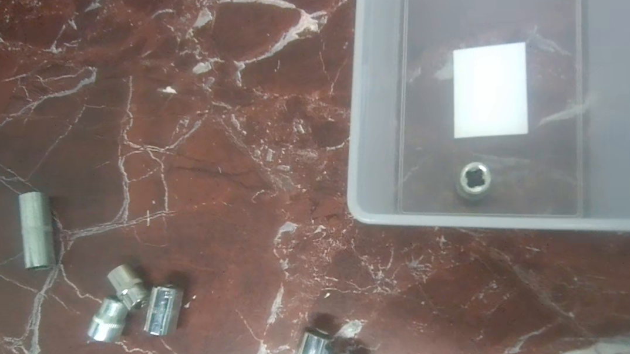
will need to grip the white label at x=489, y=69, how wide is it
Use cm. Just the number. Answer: 3.6
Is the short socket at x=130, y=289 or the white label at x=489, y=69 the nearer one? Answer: white label
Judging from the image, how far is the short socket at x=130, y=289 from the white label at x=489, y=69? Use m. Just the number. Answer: 0.235
